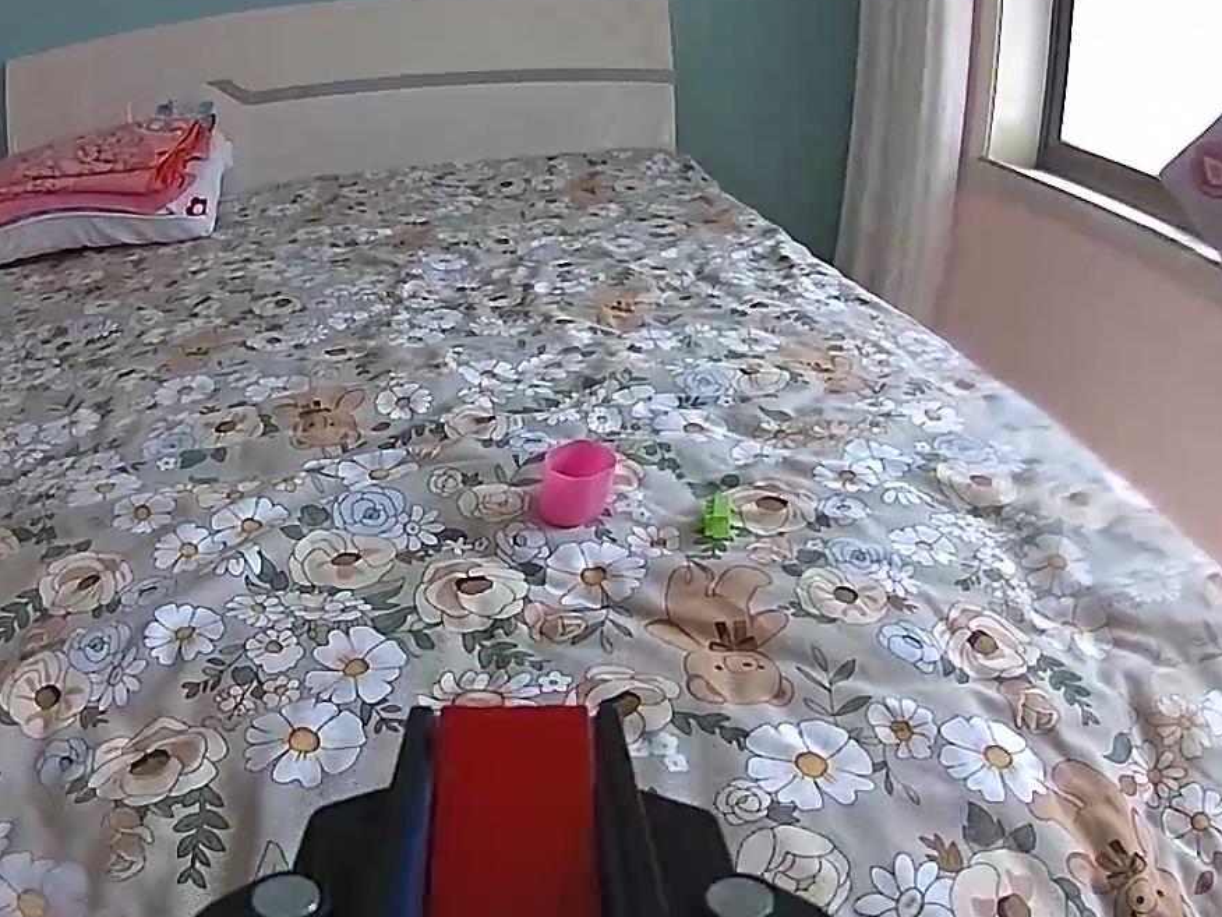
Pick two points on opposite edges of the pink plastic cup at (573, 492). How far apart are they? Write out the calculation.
Real size ≈ 8.1 cm
Endpoints: (565, 526), (587, 440)
Apparent size = √((587 − 565)² + (526 − 440)²) = 89 px
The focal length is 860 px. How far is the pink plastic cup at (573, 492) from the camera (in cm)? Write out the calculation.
Depth = focal length × real size ÷ apparent size = 860 × 8.1 ÷ 89 = 78.3 cm
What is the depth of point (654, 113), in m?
2.090
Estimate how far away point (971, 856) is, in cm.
42.7
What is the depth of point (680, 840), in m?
0.090
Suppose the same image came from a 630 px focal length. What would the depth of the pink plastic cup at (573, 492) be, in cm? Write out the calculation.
Depth = focal length × real size ÷ apparent size = 630 × 8.1 ÷ 89 = 57.3 cm
